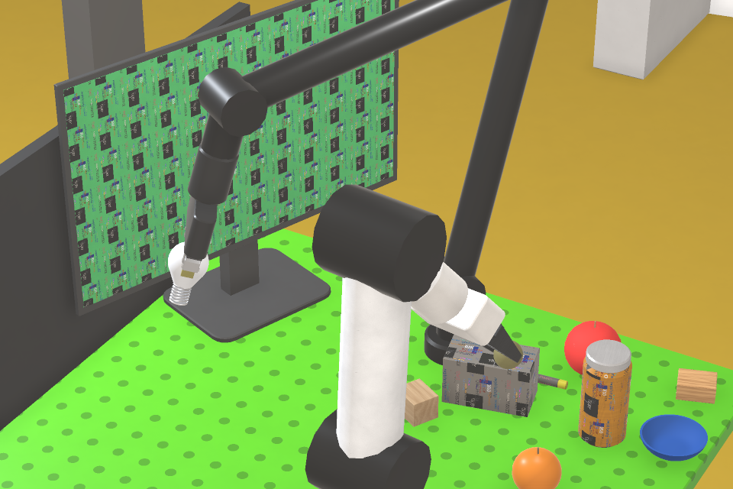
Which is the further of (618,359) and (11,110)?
(11,110)

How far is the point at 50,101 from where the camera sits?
5.132 meters

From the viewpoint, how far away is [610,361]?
8.479 ft

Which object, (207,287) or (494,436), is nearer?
(494,436)

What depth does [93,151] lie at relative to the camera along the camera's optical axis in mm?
2643

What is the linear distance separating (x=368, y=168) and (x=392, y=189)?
1.730 m

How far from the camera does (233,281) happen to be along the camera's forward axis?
2945mm

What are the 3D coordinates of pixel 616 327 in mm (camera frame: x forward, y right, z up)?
(4251, 551, -183)

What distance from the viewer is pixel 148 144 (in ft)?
8.866

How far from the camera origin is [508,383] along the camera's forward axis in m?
2.694

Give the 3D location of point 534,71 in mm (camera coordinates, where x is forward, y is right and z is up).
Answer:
(5280, 459, 473)

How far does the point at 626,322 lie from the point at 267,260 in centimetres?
143.6

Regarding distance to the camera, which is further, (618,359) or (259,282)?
(259,282)

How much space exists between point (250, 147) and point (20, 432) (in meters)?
0.530

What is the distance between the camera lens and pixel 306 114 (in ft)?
9.457

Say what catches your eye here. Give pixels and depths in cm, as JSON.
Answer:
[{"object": "block", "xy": [420, 403], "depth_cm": 268.1}]

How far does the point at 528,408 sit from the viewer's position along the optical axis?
8.899ft

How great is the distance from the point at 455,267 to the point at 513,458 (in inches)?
11.47
